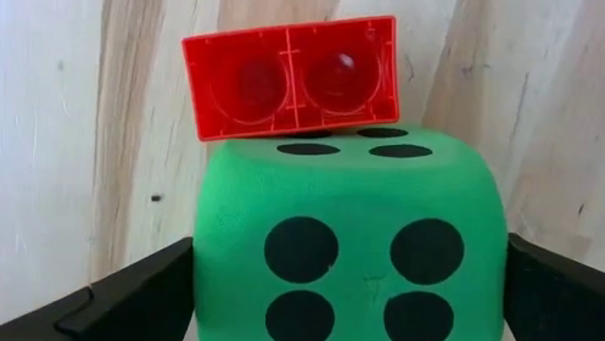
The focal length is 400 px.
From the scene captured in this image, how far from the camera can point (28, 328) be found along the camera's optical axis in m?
0.060

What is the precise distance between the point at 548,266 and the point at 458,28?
0.317ft

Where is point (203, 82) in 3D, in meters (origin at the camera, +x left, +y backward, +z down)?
(0.029, -0.117, -0.026)

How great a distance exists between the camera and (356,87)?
119 millimetres

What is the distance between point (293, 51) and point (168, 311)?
0.248 ft

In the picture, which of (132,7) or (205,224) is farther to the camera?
(132,7)

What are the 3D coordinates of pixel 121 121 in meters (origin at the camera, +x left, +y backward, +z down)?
(0.073, -0.159, -0.020)

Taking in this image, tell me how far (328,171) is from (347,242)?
16 mm

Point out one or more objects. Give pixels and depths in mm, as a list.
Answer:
- green die (352, 264): 86 mm
- red brick (292, 74): 116 mm

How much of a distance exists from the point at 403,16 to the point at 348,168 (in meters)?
0.084

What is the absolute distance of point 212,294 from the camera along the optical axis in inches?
3.56

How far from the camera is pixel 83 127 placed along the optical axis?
0.526 feet

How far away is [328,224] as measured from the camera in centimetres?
8.5

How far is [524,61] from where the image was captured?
14.8 centimetres

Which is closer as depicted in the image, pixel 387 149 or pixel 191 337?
pixel 387 149

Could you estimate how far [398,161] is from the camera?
9.3 centimetres

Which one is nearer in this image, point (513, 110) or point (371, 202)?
point (371, 202)

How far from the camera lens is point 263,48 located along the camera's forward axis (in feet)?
0.377
